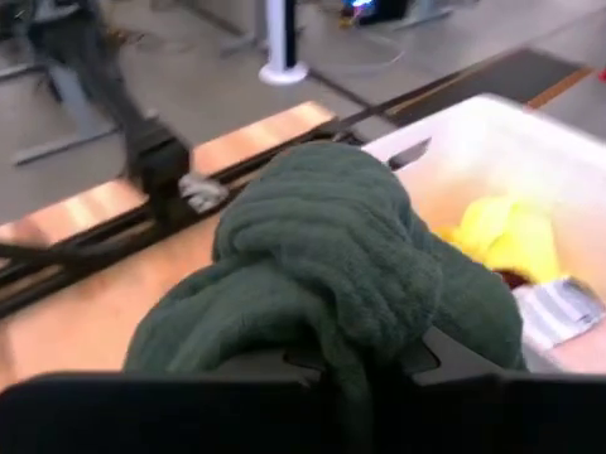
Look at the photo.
which nearer the surface at <369, 92> vs the surface at <182, 198>:
the surface at <182, 198>
estimated depth of the surface at <150, 264>:
0.60 m
depth at the surface at <577, 368>:
0.36 m
the surface at <530, 33> distance from lens:
2.85 m
measured depth of the surface at <543, 380>:
0.03 m
the surface at <22, 189> depth:
1.74 m
